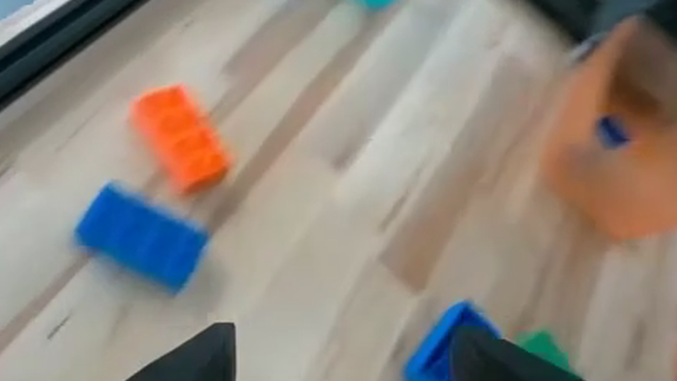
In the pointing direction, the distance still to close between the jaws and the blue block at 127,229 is 18.4 cm.
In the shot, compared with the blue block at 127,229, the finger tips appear lower.
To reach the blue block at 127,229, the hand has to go left.
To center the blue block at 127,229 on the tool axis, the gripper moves 10.6 cm left and 3.1 cm down.
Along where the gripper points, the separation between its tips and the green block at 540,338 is 22.4 cm.
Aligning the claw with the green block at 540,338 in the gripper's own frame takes 14.7 cm right and 11.9 cm down.
